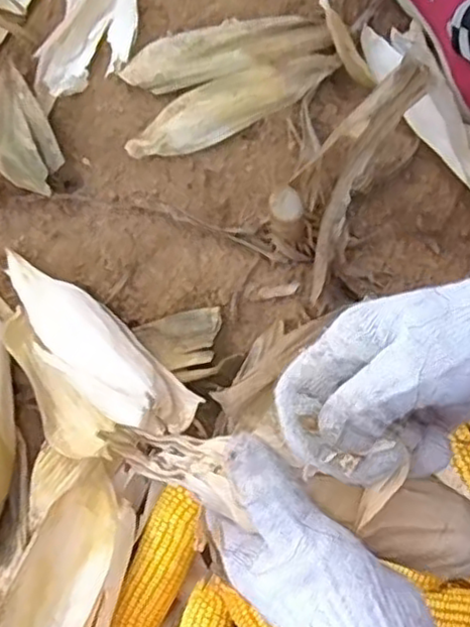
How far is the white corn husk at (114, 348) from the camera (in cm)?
68.1
